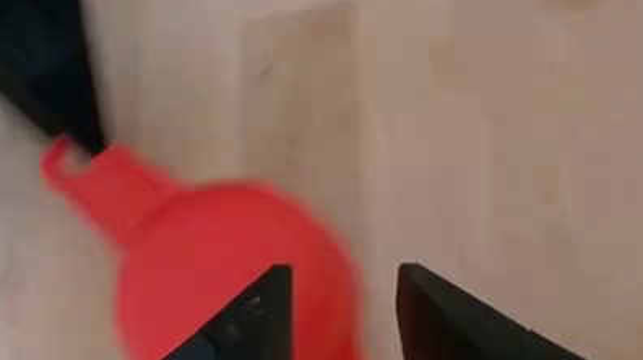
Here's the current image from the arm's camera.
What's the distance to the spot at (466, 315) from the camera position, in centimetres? 8.0 cm
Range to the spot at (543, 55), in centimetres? 20.0 cm
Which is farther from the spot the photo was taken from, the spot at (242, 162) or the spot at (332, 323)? the spot at (242, 162)
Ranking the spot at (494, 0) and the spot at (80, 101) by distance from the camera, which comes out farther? the spot at (494, 0)
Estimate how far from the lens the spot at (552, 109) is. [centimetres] 19.1 cm
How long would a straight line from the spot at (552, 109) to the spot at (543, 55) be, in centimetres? 2.3 cm
